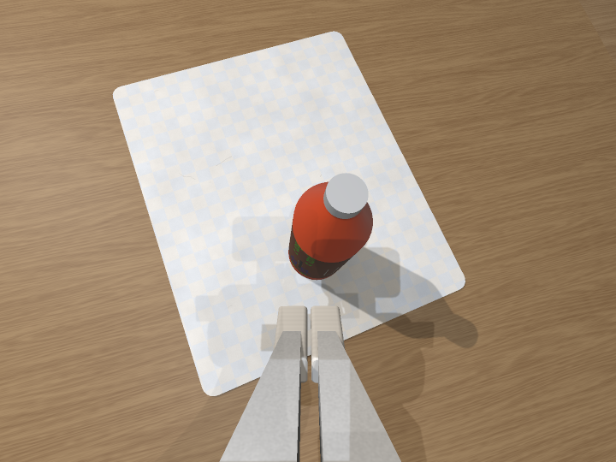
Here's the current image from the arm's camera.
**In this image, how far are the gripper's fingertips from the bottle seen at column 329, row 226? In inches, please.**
5.9

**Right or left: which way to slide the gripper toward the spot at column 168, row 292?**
left

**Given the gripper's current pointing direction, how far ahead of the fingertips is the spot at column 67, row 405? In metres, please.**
0.162

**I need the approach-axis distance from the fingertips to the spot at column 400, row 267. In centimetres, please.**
28.2

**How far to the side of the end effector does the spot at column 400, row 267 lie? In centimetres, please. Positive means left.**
-11.7

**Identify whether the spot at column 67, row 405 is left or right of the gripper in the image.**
left

